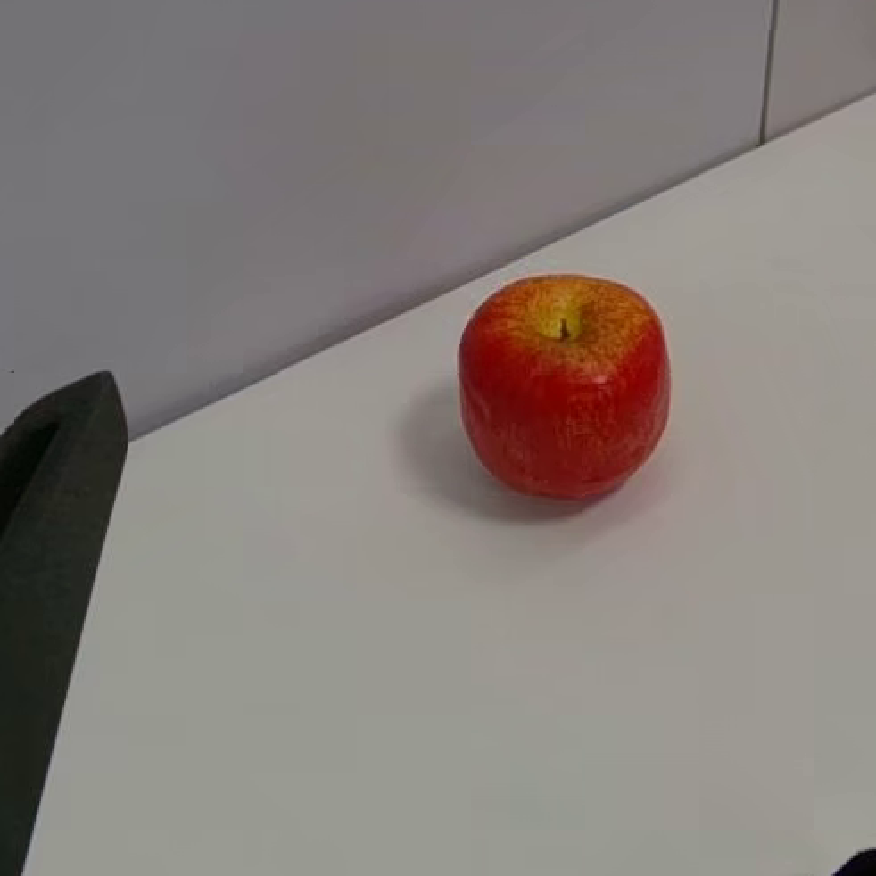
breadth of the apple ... 7.4 cm
